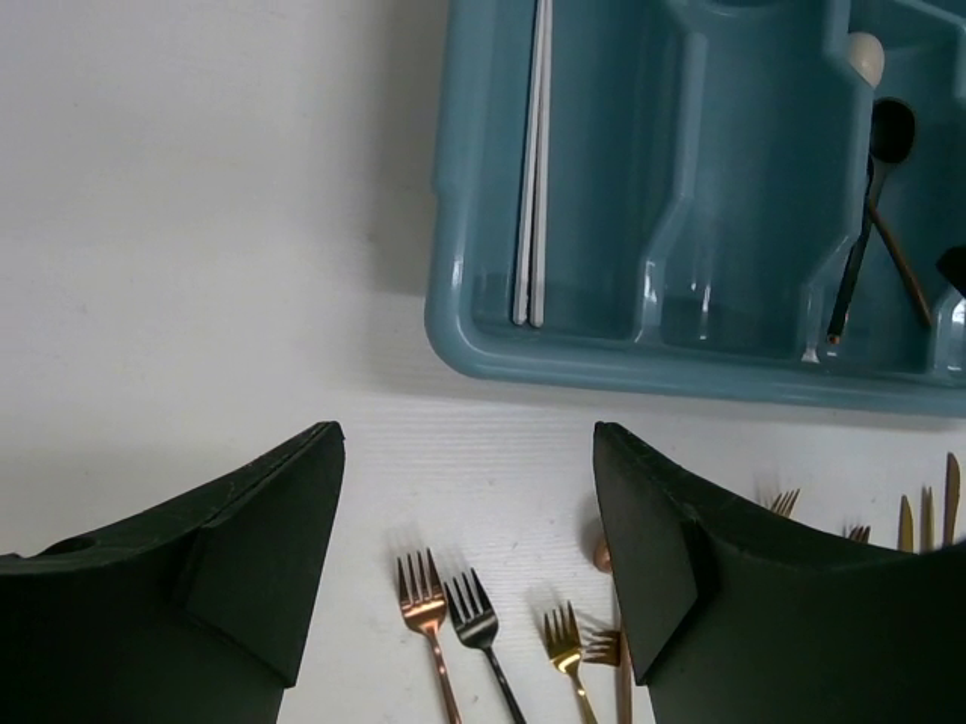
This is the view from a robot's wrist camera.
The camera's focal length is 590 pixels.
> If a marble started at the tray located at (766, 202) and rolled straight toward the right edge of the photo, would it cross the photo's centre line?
No.
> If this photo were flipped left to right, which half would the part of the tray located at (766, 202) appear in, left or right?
Left.
